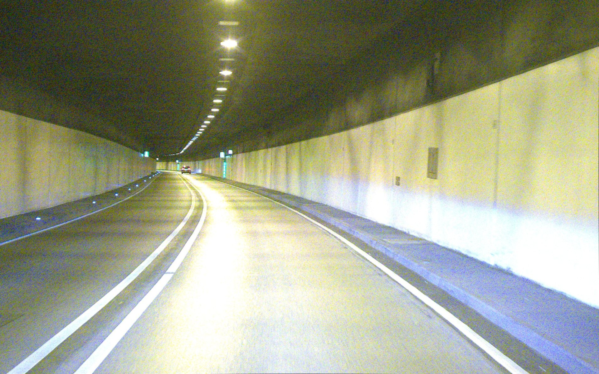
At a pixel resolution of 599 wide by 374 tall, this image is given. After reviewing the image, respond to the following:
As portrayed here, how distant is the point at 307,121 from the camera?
174 feet

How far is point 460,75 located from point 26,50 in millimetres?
14007

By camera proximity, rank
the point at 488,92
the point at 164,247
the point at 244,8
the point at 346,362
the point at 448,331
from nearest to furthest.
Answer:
the point at 346,362 < the point at 448,331 < the point at 488,92 < the point at 164,247 < the point at 244,8

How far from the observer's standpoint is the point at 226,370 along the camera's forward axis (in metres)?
8.01

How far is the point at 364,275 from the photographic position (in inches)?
595

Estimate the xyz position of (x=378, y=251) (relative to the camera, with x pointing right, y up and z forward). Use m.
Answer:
(1.47, -1.25, 19.47)

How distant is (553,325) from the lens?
9702mm

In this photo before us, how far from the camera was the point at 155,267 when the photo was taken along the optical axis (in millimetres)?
15808

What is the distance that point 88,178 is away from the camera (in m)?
42.6

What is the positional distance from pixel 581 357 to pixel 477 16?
33.8 ft

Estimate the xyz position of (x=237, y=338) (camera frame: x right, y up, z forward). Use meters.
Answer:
(-0.53, -1.38, 9.56)

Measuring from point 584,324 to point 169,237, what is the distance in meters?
14.2

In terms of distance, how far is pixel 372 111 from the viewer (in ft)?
102

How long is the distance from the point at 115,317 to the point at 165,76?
30725 mm

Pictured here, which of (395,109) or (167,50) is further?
(167,50)

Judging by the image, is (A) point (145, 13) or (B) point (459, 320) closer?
(B) point (459, 320)

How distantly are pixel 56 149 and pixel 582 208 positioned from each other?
81.6 feet

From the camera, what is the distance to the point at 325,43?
28.9 metres

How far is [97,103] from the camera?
4457 cm

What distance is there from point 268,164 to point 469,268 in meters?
63.0

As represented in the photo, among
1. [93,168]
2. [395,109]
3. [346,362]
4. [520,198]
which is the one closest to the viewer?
[346,362]

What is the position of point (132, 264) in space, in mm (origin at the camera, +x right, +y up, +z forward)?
(-2560, -1250, 16593)

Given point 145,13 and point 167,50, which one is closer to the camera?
point 145,13
